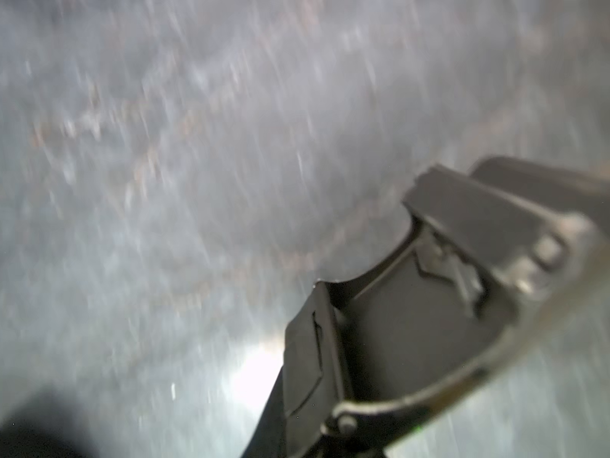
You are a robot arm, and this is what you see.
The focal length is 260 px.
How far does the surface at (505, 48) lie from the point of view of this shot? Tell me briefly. Seen from the camera, the surface at (505, 48) lies at a depth of 8.1 cm.
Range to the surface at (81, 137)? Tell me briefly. The surface at (81, 137) appears at a camera distance of 16.2 cm.
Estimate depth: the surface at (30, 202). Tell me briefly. The distance between the lens and the surface at (30, 202) is 16.4 cm.
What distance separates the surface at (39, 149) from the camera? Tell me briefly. The distance between the lens and the surface at (39, 149) is 16.4 cm.
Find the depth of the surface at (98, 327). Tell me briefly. The estimated depth of the surface at (98, 327) from the camera is 16.2 cm.
